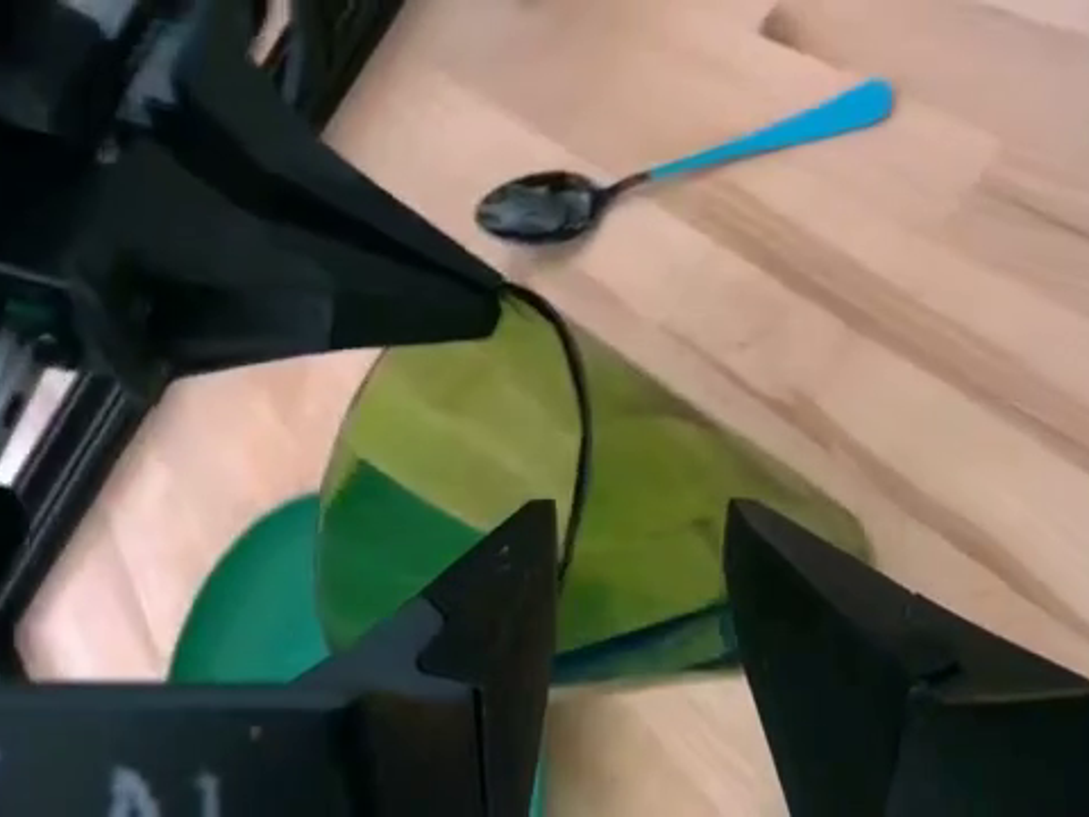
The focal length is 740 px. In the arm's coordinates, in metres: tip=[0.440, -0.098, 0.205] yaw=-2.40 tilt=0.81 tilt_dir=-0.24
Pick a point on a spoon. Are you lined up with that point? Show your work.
Spoon: at (541, 207)
Spot straight below the gripper: (879, 600)
Error right in the image ≈ -0.131 m
Error up in the image ≈ 0.190 m
Image right, in the arm's axes = (cos(yaw), sin(yaw)) = (cos(-2.40), sin(-2.40)) = (-0.737, -0.675)
Image up, in the arm's axes = (-sin(yaw), cos(yaw)) = (0.675, -0.737)
Move = error right × image right + error up × image up = -0.131 × (-0.737, -0.675) + 0.190 × (0.675, -0.737) = (0.225, -0.052) m
Target = tip + move = (0.440, -0.098) + (0.225, -0.052) = (0.665, -0.150) m
Length of the move = √(0.225² + (-0.052)²) = 0.231 m
Lined up (within 0.02 m)? 0.231 ≥ 0.02, so no
